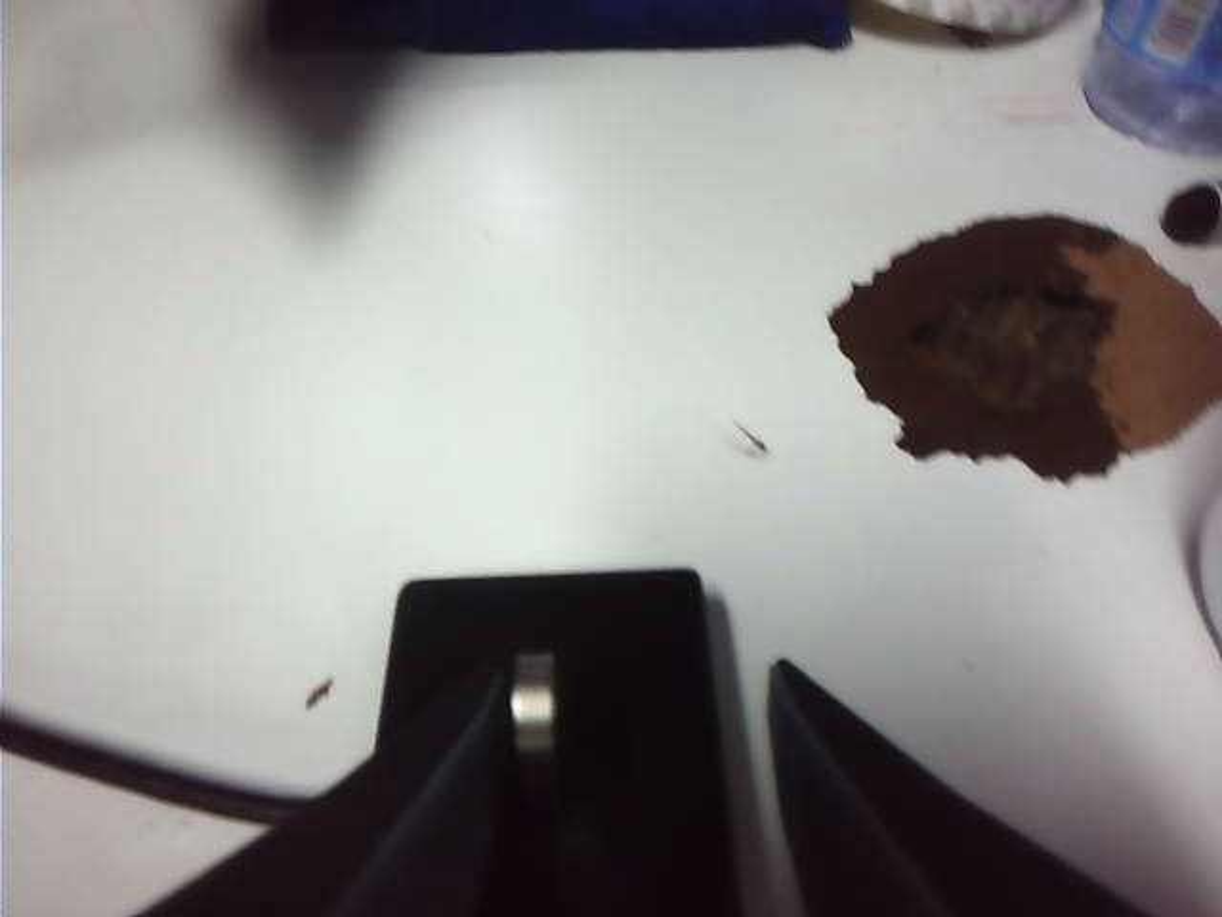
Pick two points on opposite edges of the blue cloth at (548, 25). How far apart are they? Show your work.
True span: about 20.5 cm
Edge pixels: (273, 25), (848, 25)
Span in pixels = 848 - 273 = 575 px
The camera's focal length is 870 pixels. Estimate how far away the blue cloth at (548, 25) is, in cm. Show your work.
Depth = focal length * true span / span in pixels = 870 * 20.5 / 575 = 31.0 cm
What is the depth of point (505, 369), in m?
0.197
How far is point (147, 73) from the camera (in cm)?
30.0
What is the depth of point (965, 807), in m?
0.073
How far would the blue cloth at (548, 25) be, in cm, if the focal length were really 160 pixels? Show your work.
Depth = focal length * true span / span in pixels = 160 * 20.5 / 575 = 5.7 cm
